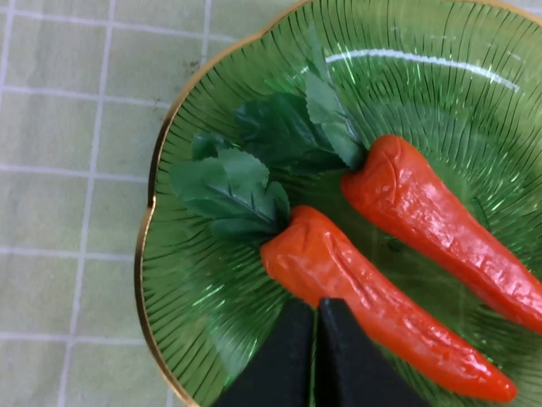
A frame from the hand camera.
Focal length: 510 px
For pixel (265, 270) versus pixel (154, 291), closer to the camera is pixel (154, 291).
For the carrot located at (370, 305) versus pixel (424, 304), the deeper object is pixel (424, 304).
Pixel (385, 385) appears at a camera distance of 7.8 cm.
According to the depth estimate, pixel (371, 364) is 8.4 cm from the camera.
